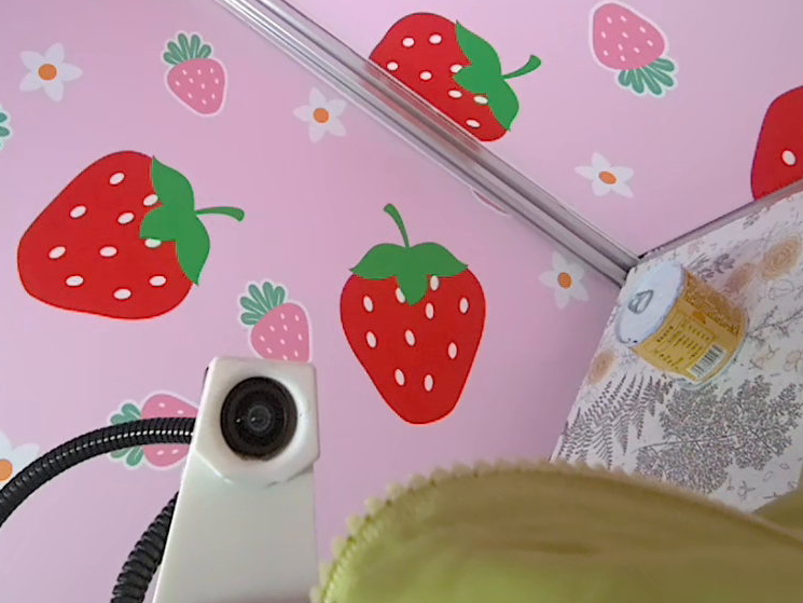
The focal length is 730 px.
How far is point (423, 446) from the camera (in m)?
0.758
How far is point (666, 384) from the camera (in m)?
0.602
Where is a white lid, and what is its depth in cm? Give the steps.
Location: (656, 288)
Opposite edges: (621, 342), (671, 261)
Apparent span = √((671 − 621)² + (342 − 261)²) = 95 px
Actual span ≈ 7.2 cm
Depth = focal length × actual span ÷ apparent span = 730 × 7.2 ÷ 95 = 55.3 cm
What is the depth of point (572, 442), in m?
0.693
